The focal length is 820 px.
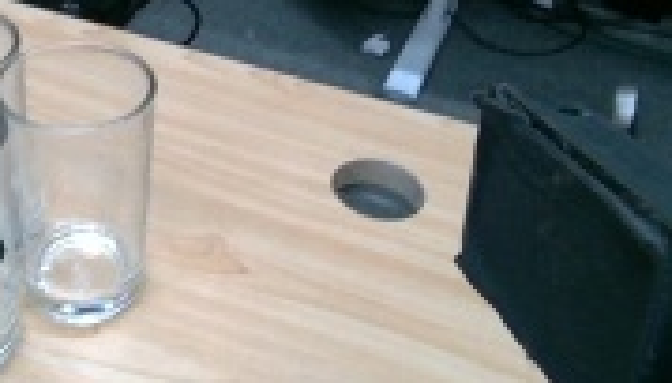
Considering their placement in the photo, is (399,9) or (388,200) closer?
(388,200)

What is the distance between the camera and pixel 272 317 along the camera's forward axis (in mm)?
376

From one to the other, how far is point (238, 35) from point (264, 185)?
4.545 feet

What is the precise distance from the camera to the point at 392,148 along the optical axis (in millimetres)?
488

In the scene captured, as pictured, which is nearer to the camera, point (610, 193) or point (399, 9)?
point (610, 193)

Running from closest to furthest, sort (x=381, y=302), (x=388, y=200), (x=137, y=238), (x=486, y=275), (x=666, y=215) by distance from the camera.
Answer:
(x=666, y=215)
(x=486, y=275)
(x=137, y=238)
(x=381, y=302)
(x=388, y=200)

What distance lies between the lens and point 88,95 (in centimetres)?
33.5

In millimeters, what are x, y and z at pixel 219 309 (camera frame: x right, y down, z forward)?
(-53, 53, 373)

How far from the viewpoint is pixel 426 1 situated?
2.03m

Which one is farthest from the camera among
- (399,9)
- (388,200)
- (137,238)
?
(399,9)

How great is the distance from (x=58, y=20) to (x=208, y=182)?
0.641ft

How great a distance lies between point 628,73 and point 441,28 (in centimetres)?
41.2

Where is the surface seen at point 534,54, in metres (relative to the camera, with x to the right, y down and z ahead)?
(0.433, -0.311, 1.932)

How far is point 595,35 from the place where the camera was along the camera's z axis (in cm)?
204.9

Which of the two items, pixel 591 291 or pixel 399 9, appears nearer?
pixel 591 291

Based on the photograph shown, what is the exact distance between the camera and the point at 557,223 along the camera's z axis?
0.294ft

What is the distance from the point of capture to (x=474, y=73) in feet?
5.99

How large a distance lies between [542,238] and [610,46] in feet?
6.70

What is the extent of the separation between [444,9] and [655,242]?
1.85m

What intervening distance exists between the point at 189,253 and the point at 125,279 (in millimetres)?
51

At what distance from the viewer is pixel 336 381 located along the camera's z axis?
356 millimetres

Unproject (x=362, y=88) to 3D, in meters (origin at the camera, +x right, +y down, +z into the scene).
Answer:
(0.047, -0.210, 1.685)

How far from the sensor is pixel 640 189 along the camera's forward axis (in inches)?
3.21
